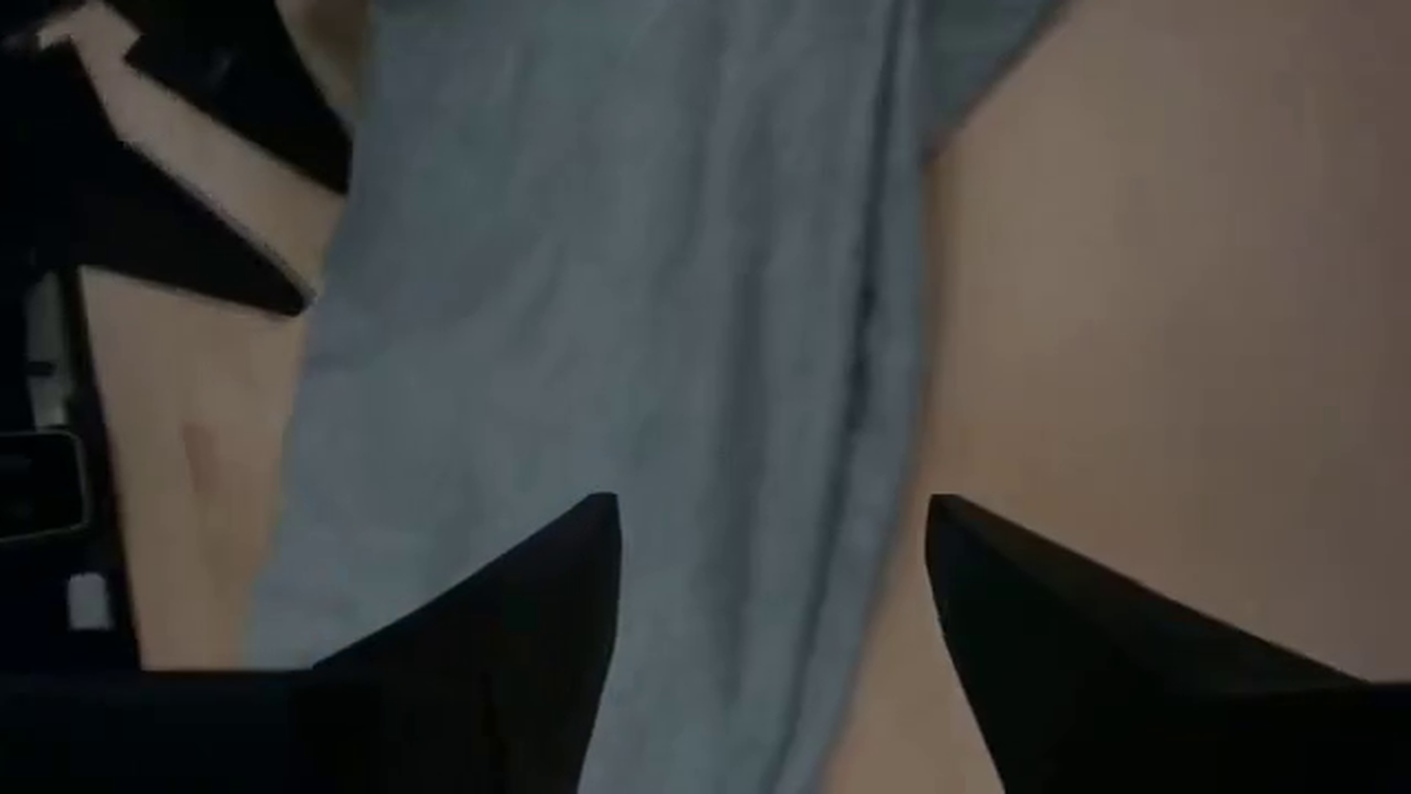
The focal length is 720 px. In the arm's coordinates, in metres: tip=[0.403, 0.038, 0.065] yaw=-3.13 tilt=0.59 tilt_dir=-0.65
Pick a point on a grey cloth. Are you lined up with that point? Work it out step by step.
Grey cloth: pixel (620, 309)
Where the gripper would land: (888, 475)
Gap right in the picture ≈ -0.074 m
Gap up in the picture ≈ 0.042 m
Picture right, in the arm's axes = (cos(yaw), sin(yaw)) = (cos(-3.13), sin(-3.13)) = (-1.000, -0.012)
Picture up, in the arm's axes = (-sin(yaw), cos(yaw)) = (0.012, -1.000)
Move = gap right × picture right + gap up × picture up = -0.074 × (-1.000, -0.012) + 0.042 × (0.012, -1.000) = (0.075, -0.041) m
New position = tip + move = (0.403, 0.038) + (0.075, -0.041) = (0.478, -0.003) m
Distance to move = √(0.075² + (-0.041)²) = 0.085 m
Lined up (within 0.02 m)? 0.085 ≥ 0.02, so no
